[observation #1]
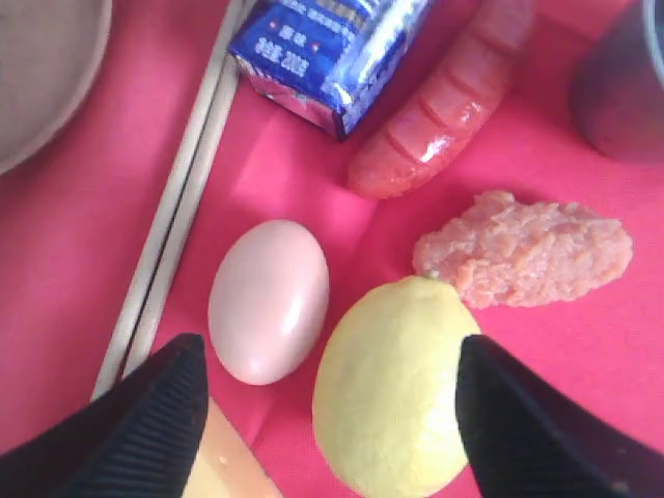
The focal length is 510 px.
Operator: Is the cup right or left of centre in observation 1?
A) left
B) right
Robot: B
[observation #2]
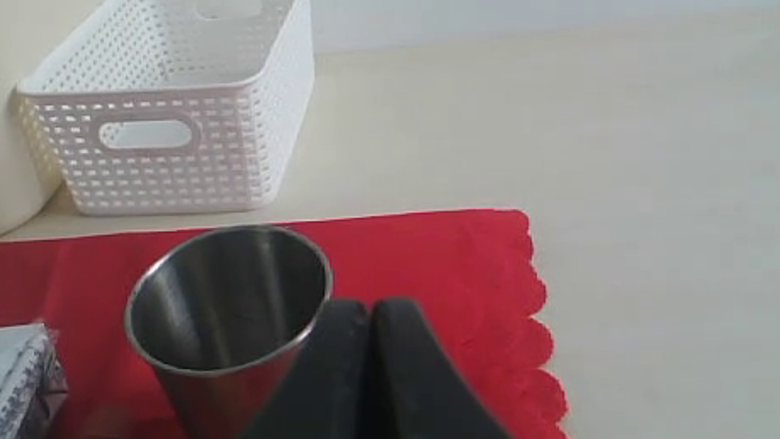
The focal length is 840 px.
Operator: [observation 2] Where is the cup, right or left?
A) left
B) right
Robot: A
